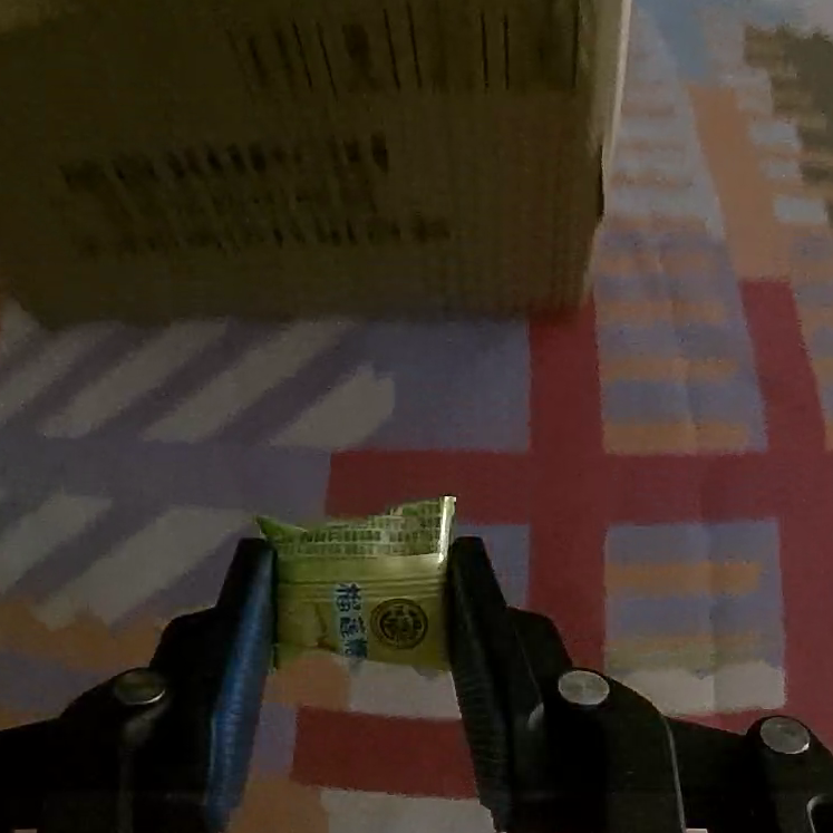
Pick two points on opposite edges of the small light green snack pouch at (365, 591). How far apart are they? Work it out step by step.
Real size: about 2.5 cm
Opposite edges: (356, 517), (374, 660)
Apparent size = sqrt((374 - 356)^2 + (660 - 517)^2) = 144 px
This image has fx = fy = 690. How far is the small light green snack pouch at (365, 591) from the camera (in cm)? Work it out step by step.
Distance from the camera = focal length * real size / apparent size = 690 * 2.5 / 144 = 12.0 cm
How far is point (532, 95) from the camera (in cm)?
15.6
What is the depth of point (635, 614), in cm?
19.2
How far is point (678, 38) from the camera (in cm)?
32.6
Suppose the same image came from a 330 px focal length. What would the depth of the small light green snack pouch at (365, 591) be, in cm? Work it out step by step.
Distance from the camera = focal length * real size / apparent size = 330 * 2.5 / 144 = 5.7 cm
